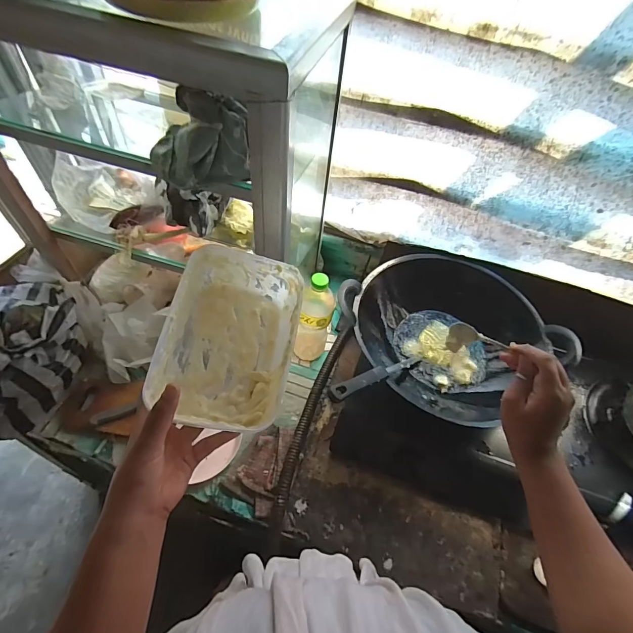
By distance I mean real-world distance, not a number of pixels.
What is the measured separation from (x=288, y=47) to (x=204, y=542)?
808 millimetres

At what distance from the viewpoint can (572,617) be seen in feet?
1.131

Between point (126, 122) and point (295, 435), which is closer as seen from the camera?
point (295, 435)

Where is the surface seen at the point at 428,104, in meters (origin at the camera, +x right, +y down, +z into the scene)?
(0.184, -0.347, 0.600)

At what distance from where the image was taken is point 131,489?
319mm

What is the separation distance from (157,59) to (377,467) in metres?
0.690

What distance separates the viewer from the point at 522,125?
57.4cm

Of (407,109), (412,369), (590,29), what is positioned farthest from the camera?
(412,369)

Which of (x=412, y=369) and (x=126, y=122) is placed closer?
(x=412, y=369)

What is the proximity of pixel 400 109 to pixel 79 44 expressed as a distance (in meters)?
0.462

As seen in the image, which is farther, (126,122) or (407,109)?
(126,122)

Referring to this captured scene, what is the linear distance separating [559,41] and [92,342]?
3.070 feet

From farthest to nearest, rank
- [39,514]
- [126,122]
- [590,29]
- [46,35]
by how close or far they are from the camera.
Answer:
[39,514] → [126,122] → [590,29] → [46,35]

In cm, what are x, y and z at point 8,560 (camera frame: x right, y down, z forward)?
(-98.1, 77.8, 117.0)

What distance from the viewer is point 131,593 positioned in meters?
0.318

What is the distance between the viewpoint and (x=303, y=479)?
67.8cm

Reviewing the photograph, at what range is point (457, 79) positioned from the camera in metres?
0.559

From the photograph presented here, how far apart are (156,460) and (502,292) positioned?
2.240 ft

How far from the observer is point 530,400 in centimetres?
41.4

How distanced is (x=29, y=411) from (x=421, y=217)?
854 mm

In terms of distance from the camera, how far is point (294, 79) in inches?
14.14

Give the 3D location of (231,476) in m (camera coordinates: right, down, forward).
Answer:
(-0.155, 0.292, 0.670)

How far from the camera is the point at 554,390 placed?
39.6cm
